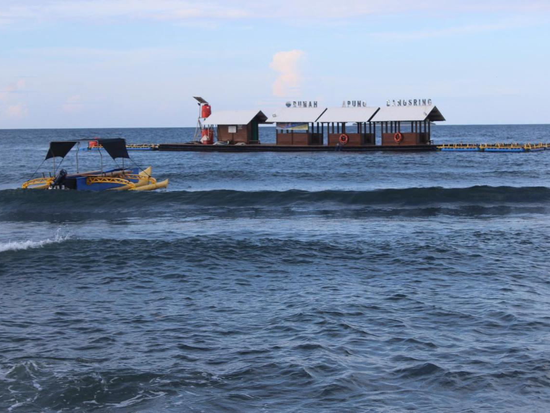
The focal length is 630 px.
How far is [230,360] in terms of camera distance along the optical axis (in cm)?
1004

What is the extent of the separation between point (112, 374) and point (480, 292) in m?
8.21

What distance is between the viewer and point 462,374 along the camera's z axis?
30.7ft

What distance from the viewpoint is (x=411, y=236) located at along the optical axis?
21.3m

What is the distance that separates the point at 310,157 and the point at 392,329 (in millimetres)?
54727

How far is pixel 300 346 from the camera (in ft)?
34.8

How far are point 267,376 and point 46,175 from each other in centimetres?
4791

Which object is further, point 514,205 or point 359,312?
point 514,205

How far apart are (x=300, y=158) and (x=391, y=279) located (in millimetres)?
50190

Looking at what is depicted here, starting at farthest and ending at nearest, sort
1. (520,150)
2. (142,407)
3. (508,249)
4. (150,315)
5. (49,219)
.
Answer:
(520,150) → (49,219) → (508,249) → (150,315) → (142,407)

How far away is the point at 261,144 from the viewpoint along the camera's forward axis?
7937cm

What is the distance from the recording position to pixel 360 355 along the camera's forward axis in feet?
33.4

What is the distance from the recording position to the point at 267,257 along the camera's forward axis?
18.3 meters

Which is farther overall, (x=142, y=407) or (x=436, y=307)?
(x=436, y=307)

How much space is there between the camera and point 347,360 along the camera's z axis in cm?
996

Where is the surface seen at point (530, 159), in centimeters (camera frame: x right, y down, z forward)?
(2477, -454, 6104)

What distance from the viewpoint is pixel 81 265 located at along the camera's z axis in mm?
17220

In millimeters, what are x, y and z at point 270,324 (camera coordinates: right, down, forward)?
(-91, 2213, 11812)

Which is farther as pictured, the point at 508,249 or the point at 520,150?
the point at 520,150

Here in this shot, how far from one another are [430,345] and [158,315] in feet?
17.3

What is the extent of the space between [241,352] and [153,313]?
295 cm

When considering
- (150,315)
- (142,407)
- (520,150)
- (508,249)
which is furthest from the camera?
(520,150)

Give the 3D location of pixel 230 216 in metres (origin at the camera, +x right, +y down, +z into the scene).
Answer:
(-2.00, 0.43, 27.96)
